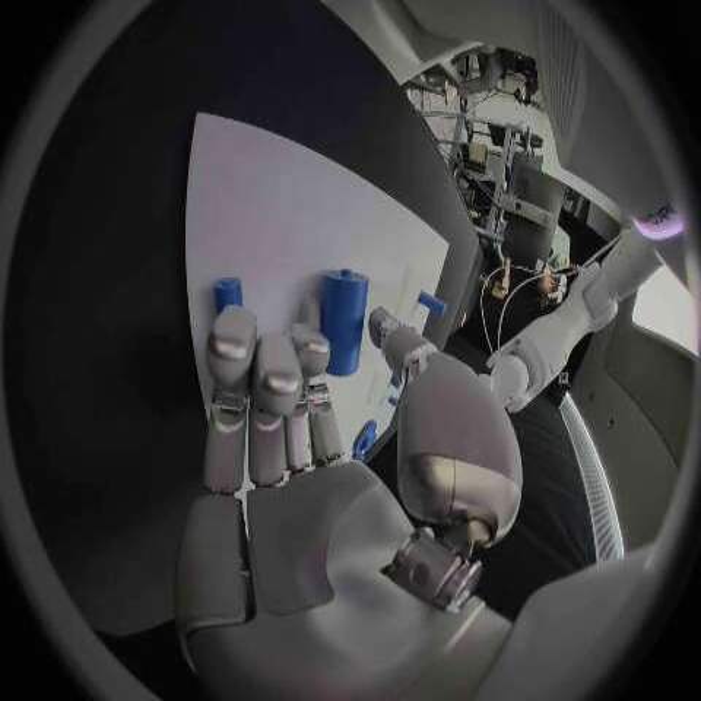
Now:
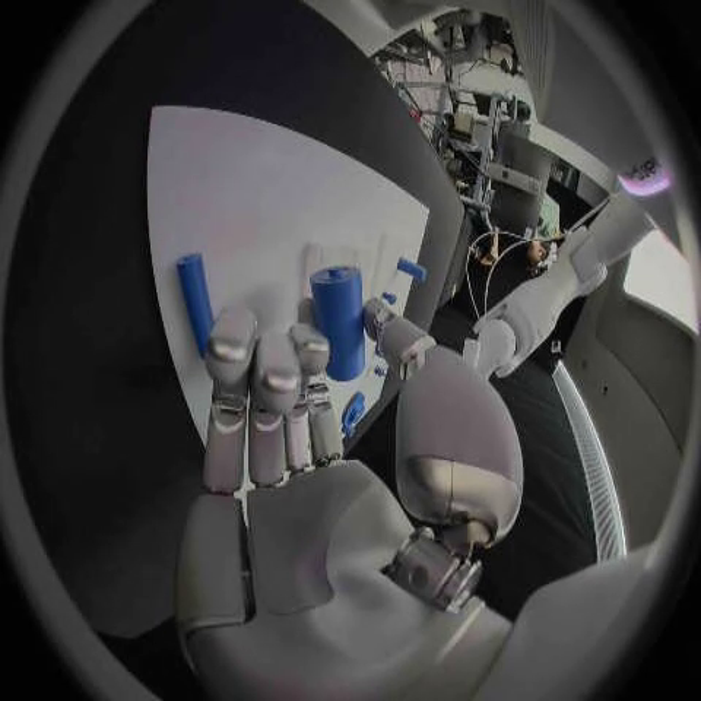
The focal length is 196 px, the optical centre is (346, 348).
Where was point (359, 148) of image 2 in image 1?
[387, 179]
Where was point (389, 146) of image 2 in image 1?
[413, 179]
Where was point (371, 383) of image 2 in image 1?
[384, 411]
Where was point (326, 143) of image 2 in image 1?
[357, 173]
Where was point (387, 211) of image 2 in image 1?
[410, 243]
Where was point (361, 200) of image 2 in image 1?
[386, 232]
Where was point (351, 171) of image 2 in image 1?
[378, 202]
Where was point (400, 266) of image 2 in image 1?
[421, 299]
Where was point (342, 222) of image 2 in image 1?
[368, 253]
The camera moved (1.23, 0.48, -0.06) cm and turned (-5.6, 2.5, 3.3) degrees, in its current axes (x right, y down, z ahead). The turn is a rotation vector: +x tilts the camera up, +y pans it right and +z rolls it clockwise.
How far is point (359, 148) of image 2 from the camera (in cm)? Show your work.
In image 1: (387, 179)
Lens distortion: too large to triangulate
Estimated depth ≈ 14.9 cm
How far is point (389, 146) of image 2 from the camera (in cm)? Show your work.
In image 1: (413, 179)
Lens distortion: too large to triangulate
Estimated depth ≈ 17.5 cm
